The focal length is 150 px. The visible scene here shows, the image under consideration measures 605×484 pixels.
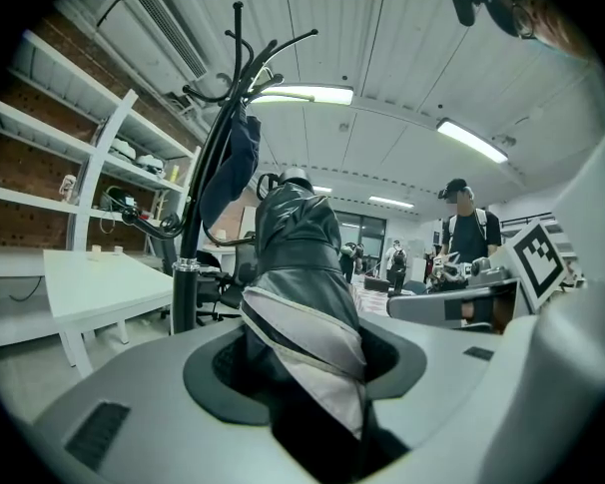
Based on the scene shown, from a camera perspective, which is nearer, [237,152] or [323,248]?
[323,248]

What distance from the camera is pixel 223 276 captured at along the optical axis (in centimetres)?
146.0

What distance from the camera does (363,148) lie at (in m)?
2.248

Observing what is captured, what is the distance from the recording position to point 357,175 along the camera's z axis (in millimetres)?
3200

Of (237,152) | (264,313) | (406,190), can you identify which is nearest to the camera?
(264,313)

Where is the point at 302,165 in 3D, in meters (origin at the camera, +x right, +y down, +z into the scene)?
(0.012, -1.771, 3.239)

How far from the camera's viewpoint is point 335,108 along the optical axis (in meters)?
1.548

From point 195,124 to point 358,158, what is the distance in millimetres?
2814

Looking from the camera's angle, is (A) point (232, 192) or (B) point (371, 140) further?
(B) point (371, 140)

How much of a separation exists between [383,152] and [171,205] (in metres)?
3.233

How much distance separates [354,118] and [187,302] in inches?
97.46

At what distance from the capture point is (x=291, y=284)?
0.078m

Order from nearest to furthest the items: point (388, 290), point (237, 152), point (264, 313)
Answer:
point (264, 313)
point (237, 152)
point (388, 290)

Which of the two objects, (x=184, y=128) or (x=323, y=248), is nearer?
(x=323, y=248)

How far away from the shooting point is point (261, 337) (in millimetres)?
66

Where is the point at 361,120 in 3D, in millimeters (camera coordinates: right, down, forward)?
(820, -1675, 1653)

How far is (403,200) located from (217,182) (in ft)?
15.061

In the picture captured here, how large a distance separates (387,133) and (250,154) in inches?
97.70

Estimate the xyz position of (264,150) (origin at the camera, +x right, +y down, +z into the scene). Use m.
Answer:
(-0.798, -1.910, 2.790)

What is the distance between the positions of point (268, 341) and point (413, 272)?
5.821m

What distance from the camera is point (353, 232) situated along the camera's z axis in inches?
197.40

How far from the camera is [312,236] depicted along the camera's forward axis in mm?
102

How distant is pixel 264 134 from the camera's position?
2290 mm
